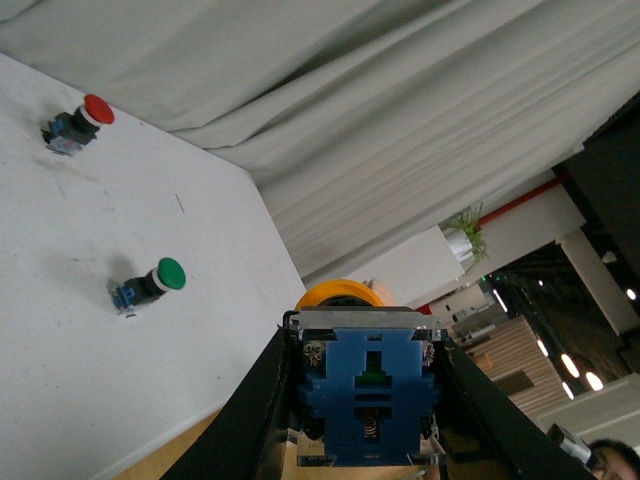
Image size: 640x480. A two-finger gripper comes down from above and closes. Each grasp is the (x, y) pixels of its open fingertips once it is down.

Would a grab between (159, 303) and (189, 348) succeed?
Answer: No

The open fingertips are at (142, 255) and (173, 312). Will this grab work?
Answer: Yes

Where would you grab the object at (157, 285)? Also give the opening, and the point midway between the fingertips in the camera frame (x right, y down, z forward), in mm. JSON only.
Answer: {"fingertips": [[138, 262], [168, 306]], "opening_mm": 57, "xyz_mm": [-181, 43, 430]}

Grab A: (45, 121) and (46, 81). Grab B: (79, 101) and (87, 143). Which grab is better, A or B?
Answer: B

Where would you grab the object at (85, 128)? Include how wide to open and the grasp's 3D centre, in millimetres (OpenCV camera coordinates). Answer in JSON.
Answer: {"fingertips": [[61, 100], [103, 142]], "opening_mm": 59, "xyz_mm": [-276, -143, 459]}

